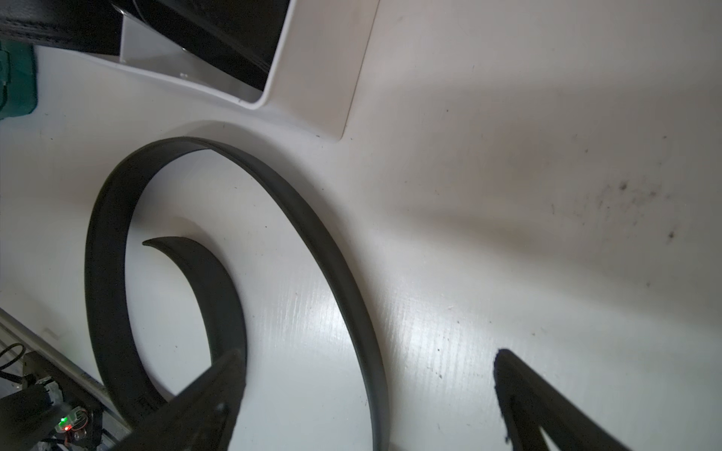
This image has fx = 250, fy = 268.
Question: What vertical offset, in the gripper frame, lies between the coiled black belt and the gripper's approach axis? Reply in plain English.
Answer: Just 0.203 m down.

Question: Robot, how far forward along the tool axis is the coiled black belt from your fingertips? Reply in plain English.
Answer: 0.107 m from the fingertips.

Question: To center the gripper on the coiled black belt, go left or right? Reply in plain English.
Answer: left

